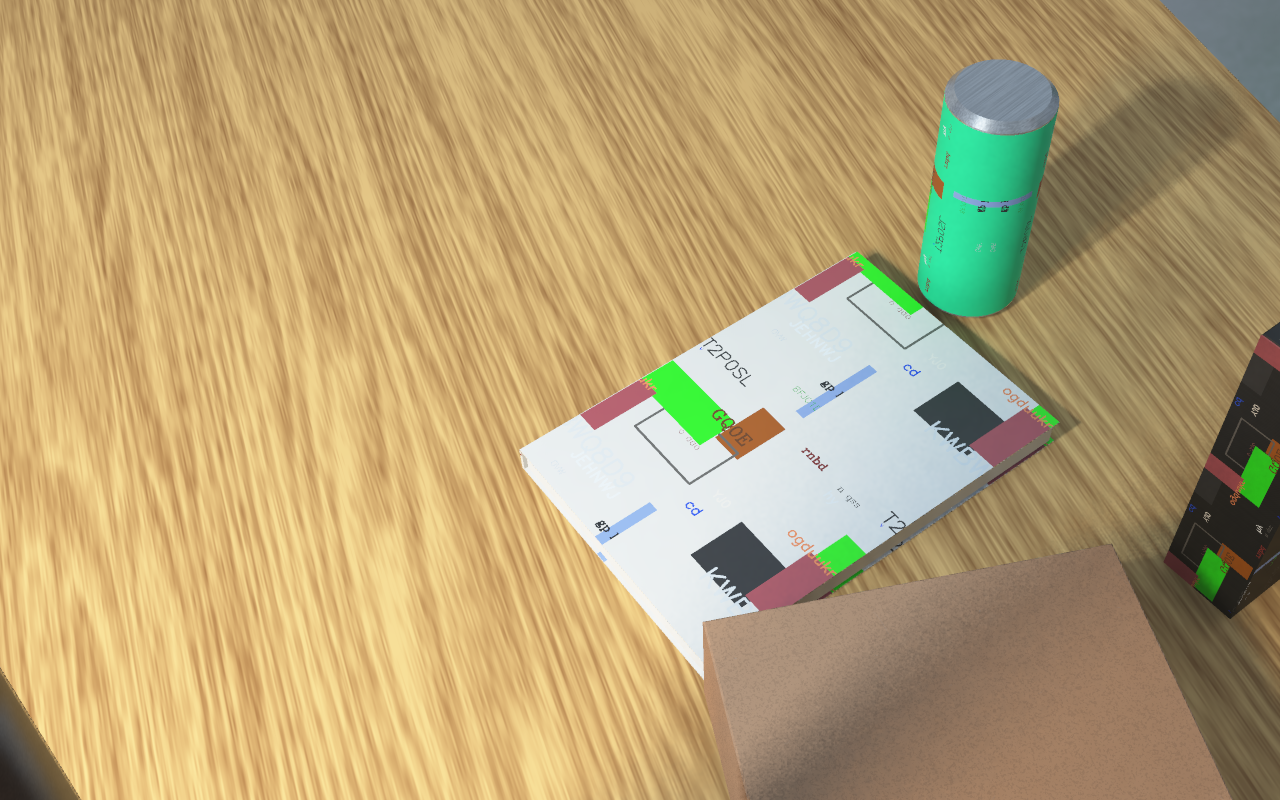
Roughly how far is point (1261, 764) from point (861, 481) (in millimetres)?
209

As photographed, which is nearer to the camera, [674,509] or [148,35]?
[674,509]

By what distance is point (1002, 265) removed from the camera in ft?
2.446

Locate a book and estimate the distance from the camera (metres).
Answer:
[785,452], 0.710 metres

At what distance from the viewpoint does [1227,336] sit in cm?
76.3

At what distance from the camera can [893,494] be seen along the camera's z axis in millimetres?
691

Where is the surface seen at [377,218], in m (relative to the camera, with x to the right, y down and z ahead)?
(-0.151, -0.104, 0.847)

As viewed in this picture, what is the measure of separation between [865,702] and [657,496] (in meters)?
0.164

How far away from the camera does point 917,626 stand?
0.593 meters

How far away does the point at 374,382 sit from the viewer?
2.524 ft

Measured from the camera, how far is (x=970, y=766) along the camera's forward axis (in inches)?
21.84

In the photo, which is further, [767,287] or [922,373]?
[767,287]

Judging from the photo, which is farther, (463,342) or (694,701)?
(463,342)

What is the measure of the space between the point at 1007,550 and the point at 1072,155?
0.281 m

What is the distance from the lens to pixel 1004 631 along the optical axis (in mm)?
590

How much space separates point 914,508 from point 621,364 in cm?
17.5

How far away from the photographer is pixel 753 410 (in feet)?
2.384

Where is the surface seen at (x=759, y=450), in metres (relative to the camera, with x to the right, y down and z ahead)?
(0.058, 0.024, 0.711)
